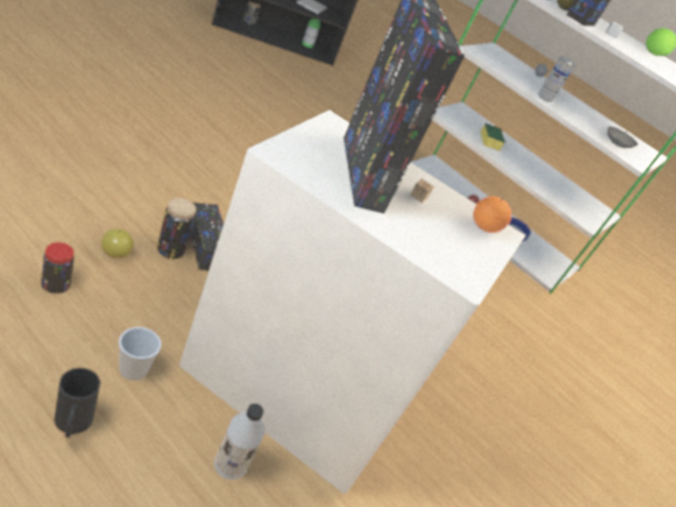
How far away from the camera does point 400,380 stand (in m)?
1.102

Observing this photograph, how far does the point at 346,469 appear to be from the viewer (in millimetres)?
1266

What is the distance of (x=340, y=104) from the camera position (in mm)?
2639

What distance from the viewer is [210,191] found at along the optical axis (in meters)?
1.895

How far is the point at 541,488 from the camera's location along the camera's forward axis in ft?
4.906

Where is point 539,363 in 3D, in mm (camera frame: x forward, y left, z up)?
(1841, -578, -316)

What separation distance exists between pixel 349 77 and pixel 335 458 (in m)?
2.004

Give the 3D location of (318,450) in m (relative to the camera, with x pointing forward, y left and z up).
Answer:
(1.284, 0.040, -0.394)

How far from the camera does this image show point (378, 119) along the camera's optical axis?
1022mm

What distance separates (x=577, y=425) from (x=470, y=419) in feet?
1.097

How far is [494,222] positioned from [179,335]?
75.8 cm

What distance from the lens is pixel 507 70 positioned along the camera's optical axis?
6.905 feet

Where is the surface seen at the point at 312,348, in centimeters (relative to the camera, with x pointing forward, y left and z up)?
(117.2, 4.6, -17.3)

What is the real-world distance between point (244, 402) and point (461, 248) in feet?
1.891

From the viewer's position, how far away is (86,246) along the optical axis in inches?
61.44

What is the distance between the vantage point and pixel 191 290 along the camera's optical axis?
1.572 meters

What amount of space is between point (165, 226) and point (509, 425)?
0.985 metres

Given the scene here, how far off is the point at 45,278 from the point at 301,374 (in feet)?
2.003
